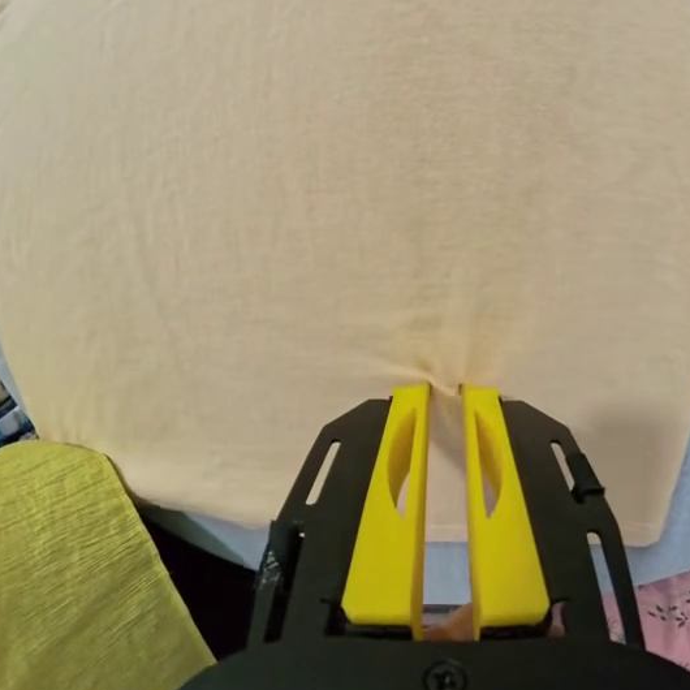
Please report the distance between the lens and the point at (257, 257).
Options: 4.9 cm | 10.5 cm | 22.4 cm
22.4 cm
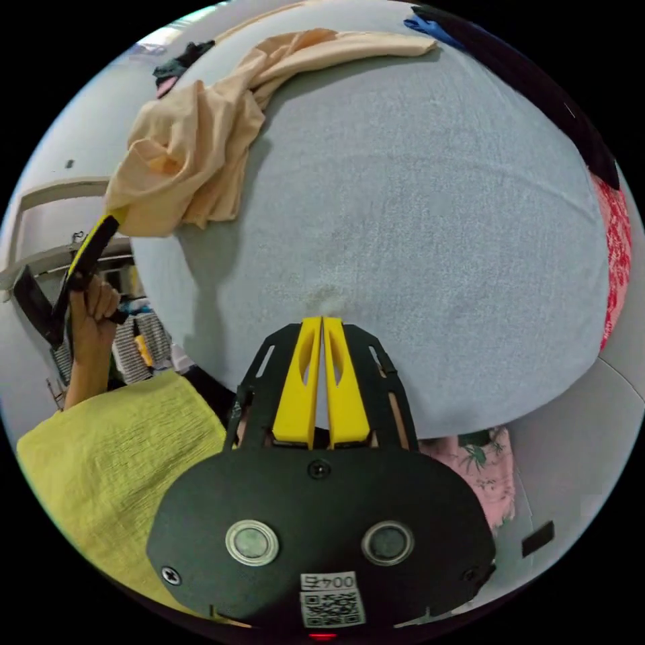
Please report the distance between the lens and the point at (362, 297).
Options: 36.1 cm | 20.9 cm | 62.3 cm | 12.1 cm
20.9 cm
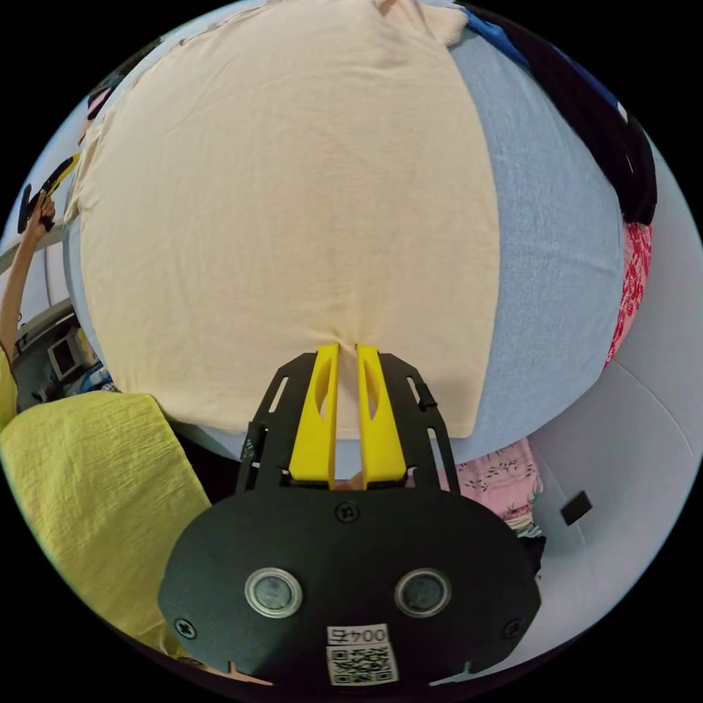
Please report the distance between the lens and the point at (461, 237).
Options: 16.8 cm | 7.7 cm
16.8 cm
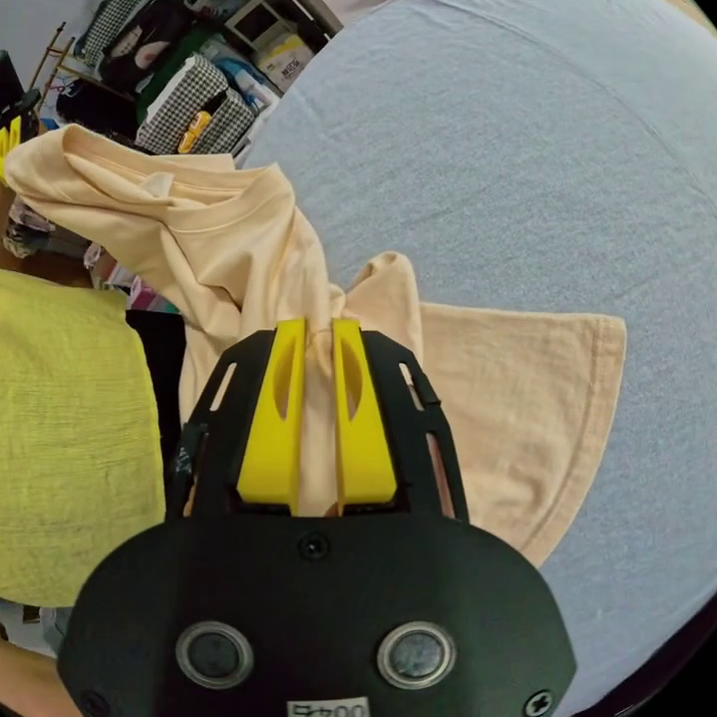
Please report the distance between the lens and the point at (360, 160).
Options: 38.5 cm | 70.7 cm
38.5 cm
